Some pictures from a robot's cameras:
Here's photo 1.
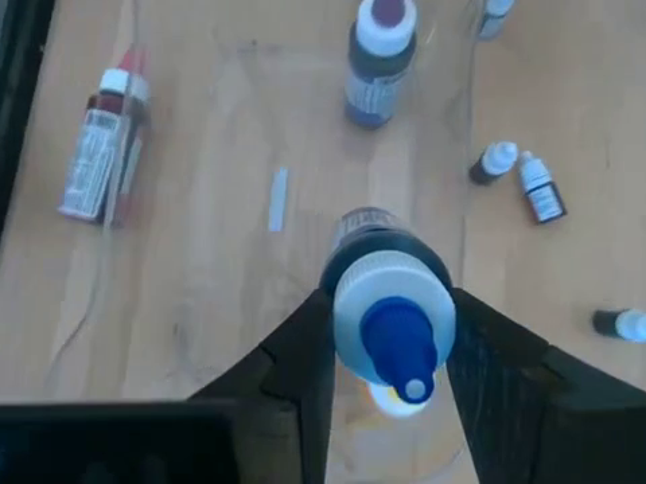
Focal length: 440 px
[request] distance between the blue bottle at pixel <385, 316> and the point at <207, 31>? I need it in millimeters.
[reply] Approx. 293 millimeters
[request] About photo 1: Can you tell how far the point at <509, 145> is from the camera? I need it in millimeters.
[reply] Approx. 248 millimeters
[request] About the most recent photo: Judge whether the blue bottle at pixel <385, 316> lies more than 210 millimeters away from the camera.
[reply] No
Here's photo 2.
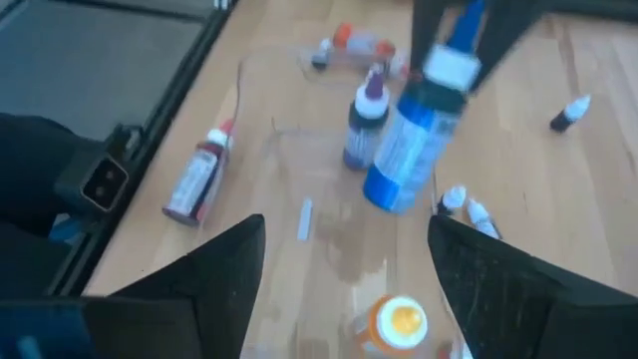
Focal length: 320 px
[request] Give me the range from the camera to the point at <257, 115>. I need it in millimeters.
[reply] Approx. 385 millimeters
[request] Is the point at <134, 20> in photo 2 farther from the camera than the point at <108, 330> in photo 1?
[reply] Yes
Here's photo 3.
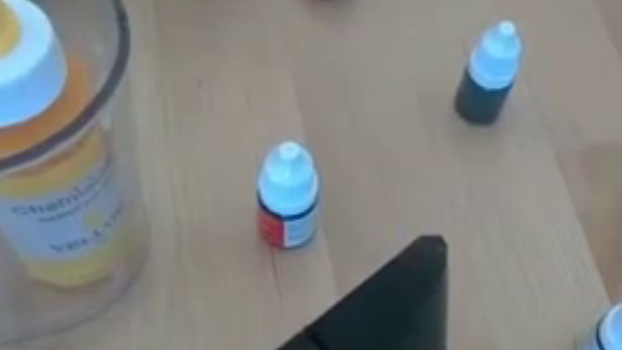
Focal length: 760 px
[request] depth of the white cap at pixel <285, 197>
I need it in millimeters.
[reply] Approx. 234 millimeters
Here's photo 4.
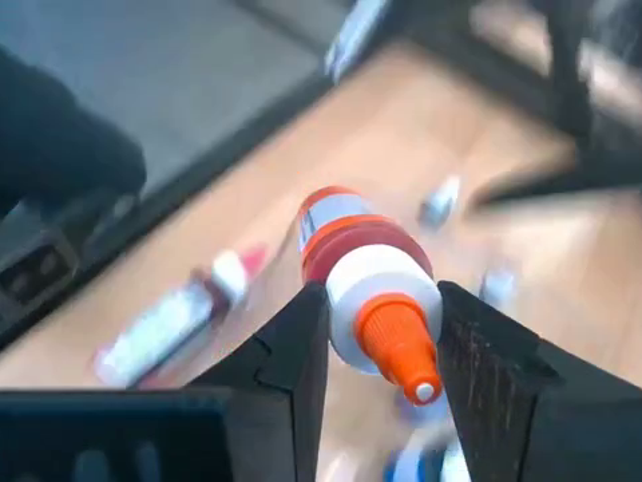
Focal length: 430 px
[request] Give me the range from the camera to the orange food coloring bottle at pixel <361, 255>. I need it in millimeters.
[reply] Approx. 106 millimeters
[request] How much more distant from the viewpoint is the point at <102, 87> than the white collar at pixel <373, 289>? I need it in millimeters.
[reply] Approx. 1394 millimeters
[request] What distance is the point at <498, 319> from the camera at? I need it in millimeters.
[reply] Approx. 84 millimeters
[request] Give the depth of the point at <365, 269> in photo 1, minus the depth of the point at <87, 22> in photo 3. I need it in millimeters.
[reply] -215 millimeters
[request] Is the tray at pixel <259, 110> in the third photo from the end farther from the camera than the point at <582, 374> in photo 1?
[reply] Yes
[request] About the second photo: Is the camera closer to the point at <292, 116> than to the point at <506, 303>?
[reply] No
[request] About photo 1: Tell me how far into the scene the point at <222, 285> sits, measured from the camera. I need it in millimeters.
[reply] Approx. 286 millimeters
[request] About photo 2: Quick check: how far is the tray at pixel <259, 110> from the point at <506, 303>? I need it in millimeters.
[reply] Approx. 355 millimeters
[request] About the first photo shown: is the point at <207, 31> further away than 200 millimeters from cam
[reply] Yes
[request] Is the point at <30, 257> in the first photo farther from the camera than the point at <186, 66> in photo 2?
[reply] No
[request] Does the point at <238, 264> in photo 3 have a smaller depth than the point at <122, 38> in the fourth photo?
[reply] Yes
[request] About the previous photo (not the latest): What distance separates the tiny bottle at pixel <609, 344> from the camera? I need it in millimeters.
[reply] Approx. 220 millimeters
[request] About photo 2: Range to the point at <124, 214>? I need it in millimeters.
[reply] Approx. 322 millimeters
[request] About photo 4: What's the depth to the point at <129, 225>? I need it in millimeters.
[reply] Approx. 318 millimeters
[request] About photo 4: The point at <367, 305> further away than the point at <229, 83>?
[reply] No
